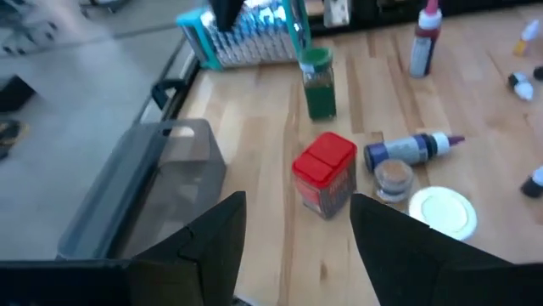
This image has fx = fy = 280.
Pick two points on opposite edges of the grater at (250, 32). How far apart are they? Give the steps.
Physical span ≈ 24.1 cm
Edge pixels: (188, 40), (308, 26)
Apparent span = √((308 - 188)² + (40 - 26)²) = 121 px
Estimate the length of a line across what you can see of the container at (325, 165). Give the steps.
Physical span ≈ 8.5 cm
Edge pixels: (303, 198), (355, 146)
Apparent span = √((355 - 303)² + (198 - 146)²) = 74 px
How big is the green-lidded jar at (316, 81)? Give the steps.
Physical span ≈ 10.4 cm
Edge pixels: (314, 47), (319, 119)
Apparent span = √((319 - 314)² + (119 - 47)²) = 72 px
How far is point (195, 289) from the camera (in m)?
0.058
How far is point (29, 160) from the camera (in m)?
1.972
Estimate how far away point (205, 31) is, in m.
0.518
